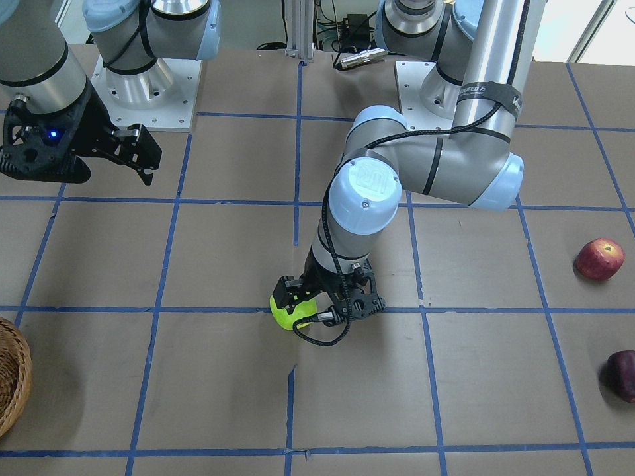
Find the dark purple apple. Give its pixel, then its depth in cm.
(632, 375), 75.7 cm
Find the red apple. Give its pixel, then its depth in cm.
(597, 259), 87.0 cm
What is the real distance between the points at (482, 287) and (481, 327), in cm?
8.2
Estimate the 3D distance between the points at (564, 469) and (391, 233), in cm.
50.2
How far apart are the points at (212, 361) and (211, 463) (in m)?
0.162
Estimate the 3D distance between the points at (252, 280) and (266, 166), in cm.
28.1
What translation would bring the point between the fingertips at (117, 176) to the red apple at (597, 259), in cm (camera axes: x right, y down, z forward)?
79.6, 12.3, 23.8
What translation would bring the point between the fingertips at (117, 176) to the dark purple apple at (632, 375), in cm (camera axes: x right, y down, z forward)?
78.9, 30.9, 12.5
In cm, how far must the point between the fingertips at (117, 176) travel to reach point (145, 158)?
9.6
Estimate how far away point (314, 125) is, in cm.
108.6
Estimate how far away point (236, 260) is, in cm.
90.1
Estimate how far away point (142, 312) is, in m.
0.837
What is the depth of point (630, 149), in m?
1.093
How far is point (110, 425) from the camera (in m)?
0.740
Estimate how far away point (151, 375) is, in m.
0.781
